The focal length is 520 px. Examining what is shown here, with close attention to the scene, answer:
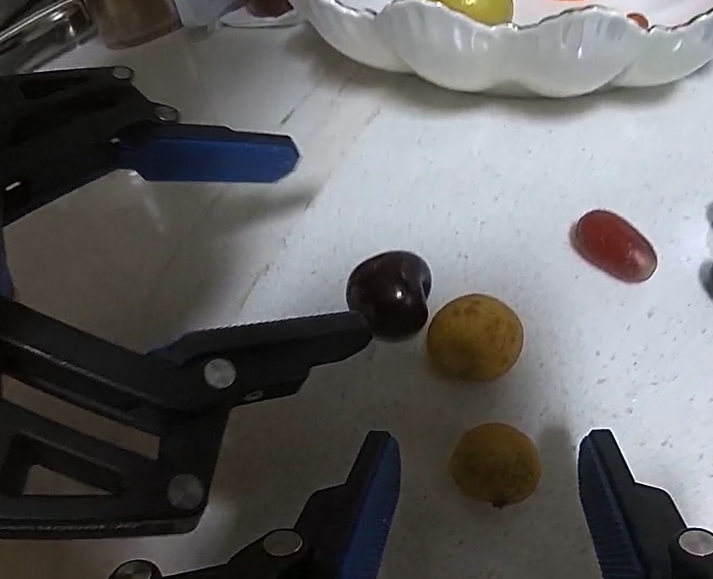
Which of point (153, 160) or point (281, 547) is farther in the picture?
point (153, 160)

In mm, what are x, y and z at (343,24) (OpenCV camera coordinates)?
(-11, -113, 205)

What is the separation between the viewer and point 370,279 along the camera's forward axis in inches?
6.30

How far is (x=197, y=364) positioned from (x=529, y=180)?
5.91 inches

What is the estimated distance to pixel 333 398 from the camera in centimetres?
16.2

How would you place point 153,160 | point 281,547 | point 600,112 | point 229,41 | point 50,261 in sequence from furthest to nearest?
point 229,41, point 50,261, point 600,112, point 153,160, point 281,547

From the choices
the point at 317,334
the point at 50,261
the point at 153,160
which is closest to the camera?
the point at 317,334

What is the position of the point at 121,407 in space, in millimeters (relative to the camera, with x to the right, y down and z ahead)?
(-50, 23, 100)

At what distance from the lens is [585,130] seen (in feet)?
0.700

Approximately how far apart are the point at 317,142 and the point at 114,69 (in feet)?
0.374

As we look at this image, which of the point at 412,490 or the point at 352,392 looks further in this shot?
the point at 352,392

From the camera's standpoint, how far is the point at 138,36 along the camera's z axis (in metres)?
0.405

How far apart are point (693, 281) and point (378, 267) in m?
0.109

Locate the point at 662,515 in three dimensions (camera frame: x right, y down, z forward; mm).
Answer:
(50, 40, 72)

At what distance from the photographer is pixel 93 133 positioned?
133 millimetres

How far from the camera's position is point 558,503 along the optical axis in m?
0.126

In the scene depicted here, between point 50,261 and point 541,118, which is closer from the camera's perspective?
point 541,118

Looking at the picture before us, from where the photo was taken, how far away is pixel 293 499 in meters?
0.145

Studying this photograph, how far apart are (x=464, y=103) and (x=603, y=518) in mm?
207

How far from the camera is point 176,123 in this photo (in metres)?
0.153

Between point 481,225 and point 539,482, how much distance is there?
3.87 inches

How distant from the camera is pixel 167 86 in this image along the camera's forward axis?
0.333 meters

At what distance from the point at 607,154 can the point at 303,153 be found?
0.455ft
